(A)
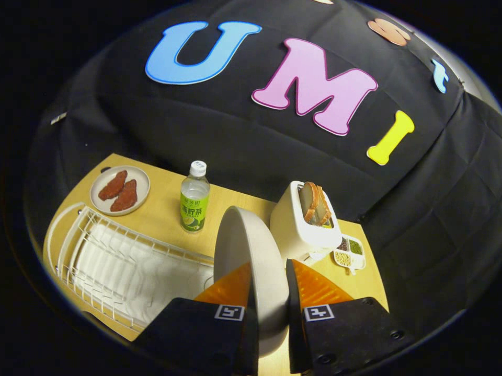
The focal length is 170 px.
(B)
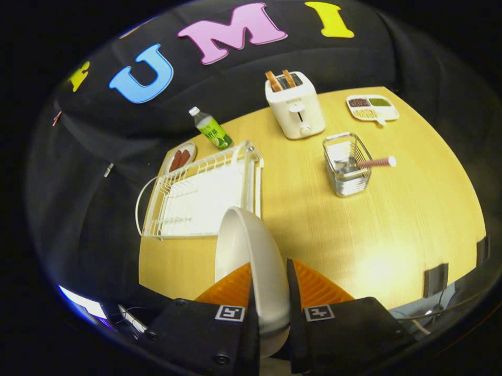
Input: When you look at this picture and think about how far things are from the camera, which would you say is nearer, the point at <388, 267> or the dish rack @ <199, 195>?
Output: point at <388, 267>
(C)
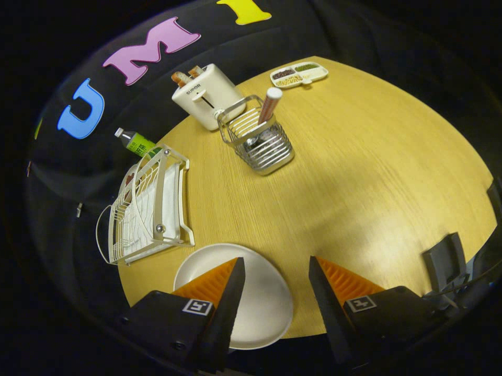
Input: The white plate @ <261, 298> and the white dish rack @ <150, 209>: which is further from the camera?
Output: white dish rack
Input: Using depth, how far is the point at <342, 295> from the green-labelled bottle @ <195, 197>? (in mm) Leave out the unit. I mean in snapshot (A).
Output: 286
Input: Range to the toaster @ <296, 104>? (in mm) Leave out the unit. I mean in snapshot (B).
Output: 335
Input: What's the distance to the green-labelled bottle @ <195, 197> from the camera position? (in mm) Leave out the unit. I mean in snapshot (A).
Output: 304
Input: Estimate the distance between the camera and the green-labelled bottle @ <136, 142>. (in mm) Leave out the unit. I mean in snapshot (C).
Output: 396
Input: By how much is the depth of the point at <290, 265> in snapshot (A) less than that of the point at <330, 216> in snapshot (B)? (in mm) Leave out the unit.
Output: 185
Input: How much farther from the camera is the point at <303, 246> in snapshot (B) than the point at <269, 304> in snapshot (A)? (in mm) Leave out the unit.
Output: 229
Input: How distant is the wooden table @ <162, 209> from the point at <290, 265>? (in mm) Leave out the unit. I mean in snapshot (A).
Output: 389
